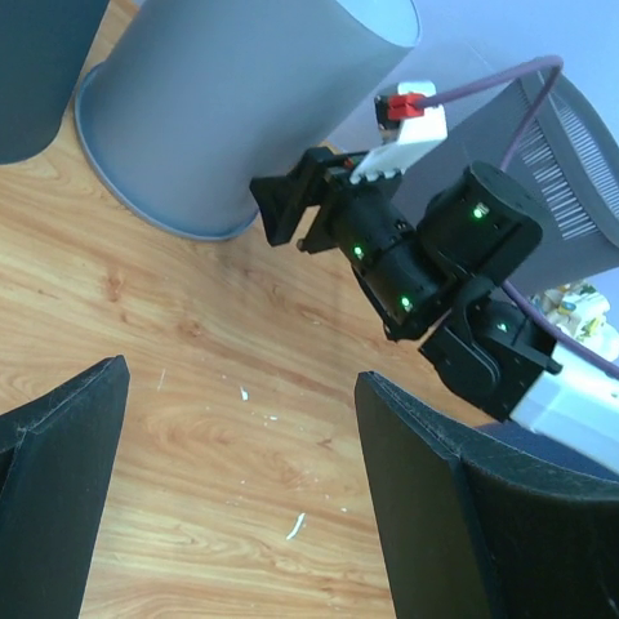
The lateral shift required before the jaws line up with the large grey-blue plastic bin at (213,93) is 3.1 cm left.
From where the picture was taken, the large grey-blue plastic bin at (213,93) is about 42.2 cm away.
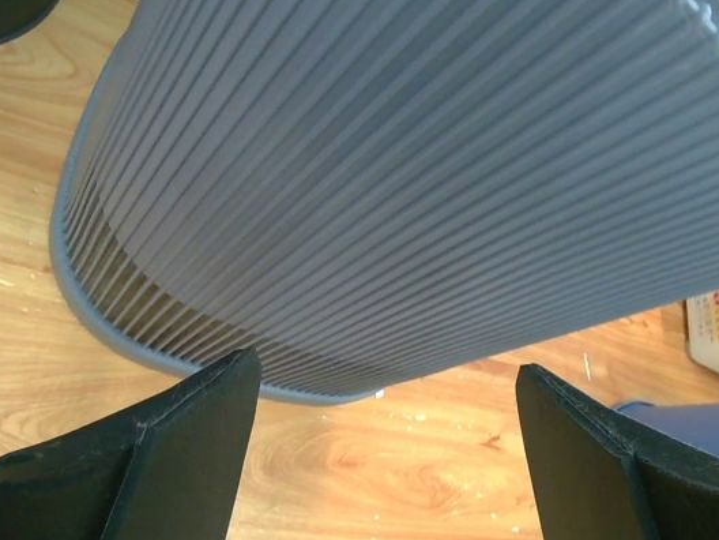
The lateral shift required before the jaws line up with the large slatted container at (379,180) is 0.3 cm left.
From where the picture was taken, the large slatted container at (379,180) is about 14.2 cm away.
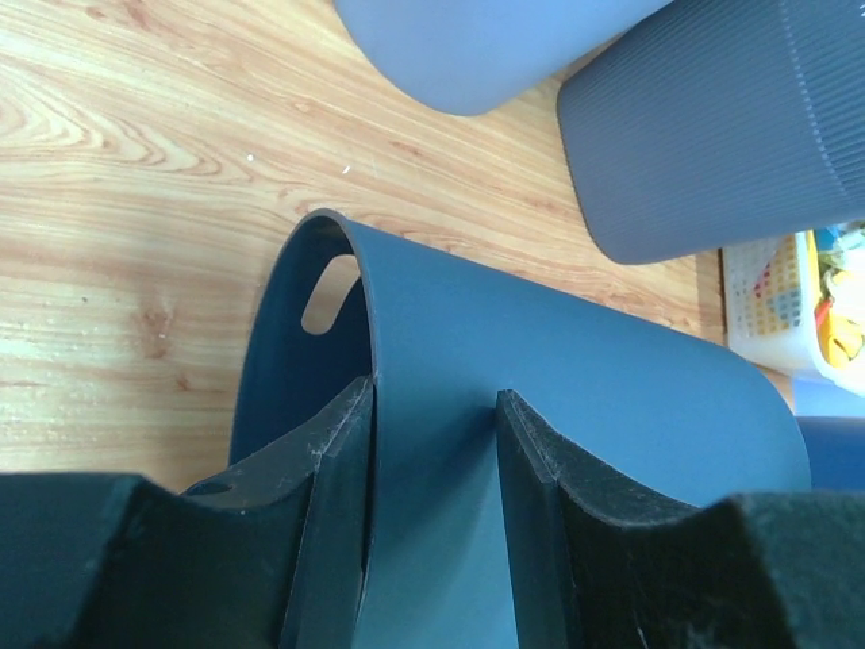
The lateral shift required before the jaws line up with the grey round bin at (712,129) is 19.6 cm right.
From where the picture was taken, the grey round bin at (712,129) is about 38.7 cm away.
